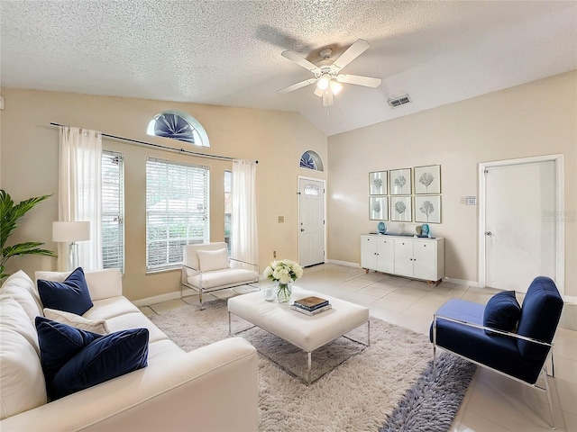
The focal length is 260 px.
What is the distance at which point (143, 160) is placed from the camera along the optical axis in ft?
12.0

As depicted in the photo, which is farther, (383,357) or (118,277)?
(118,277)

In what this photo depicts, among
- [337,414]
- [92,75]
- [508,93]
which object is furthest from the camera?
[508,93]

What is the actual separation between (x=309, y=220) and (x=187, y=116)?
3.37m

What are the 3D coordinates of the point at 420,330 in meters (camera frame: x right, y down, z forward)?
(1.44, 1.26, 2.87)

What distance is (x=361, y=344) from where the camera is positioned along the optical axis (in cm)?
257

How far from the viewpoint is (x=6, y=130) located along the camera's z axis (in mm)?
2779

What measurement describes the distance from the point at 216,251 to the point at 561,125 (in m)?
5.32

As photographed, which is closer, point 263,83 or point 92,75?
point 92,75

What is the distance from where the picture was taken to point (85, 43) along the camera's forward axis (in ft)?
7.38

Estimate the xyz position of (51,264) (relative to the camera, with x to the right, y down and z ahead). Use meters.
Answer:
(-2.74, 0.56, 3.04)

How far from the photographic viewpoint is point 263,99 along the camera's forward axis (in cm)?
448

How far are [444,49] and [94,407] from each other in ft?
15.1

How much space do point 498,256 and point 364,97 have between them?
3586 millimetres

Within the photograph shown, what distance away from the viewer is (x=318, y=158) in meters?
6.48

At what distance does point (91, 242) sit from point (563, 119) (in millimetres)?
6503

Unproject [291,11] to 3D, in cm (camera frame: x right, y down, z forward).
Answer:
(3, -180, 230)

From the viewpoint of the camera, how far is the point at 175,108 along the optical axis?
3.95 metres

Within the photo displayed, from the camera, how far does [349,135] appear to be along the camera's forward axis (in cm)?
614

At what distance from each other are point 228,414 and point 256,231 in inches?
142

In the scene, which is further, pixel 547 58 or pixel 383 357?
pixel 547 58

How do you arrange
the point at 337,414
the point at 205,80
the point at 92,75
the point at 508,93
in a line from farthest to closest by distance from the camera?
the point at 508,93, the point at 205,80, the point at 92,75, the point at 337,414

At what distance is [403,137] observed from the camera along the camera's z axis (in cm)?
526
